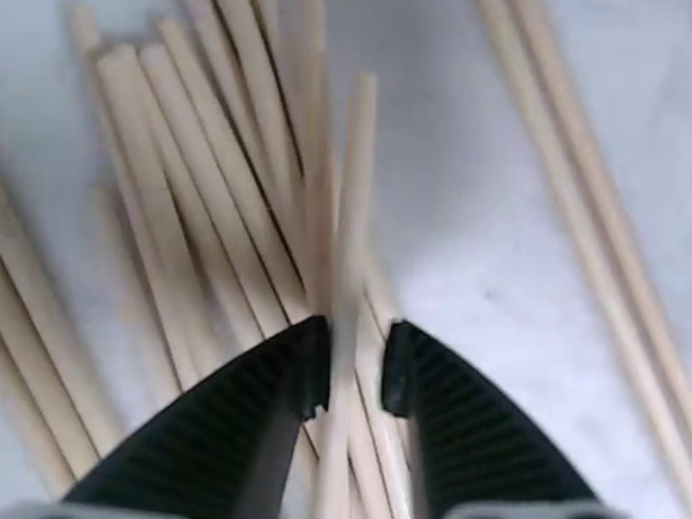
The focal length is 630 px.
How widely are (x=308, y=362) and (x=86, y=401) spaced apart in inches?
2.15

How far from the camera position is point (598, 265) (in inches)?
6.01

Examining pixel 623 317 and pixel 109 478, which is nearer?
pixel 109 478

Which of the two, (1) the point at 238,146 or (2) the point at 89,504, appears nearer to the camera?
(2) the point at 89,504

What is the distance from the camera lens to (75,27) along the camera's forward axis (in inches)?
4.97

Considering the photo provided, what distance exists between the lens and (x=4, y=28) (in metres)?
0.125

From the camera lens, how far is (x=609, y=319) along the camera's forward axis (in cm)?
15.7

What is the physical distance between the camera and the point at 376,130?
14.0cm

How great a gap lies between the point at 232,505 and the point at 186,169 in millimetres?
75

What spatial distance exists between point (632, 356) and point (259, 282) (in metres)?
0.095

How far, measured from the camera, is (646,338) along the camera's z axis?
16.1 centimetres

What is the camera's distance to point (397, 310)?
0.149 meters

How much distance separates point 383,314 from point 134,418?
0.061 meters

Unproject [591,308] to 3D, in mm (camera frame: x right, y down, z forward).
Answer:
(61, 12, 157)

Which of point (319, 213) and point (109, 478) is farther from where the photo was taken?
point (319, 213)

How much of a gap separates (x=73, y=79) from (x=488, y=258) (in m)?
0.099

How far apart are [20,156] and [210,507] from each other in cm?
8.7

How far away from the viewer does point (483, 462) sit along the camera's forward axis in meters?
0.091

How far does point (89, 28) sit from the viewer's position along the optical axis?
12.7 cm

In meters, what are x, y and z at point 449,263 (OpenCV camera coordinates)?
(0.024, 0.001, 0.149)

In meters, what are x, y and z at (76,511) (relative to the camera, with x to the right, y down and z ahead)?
(-0.032, 0.030, 0.078)
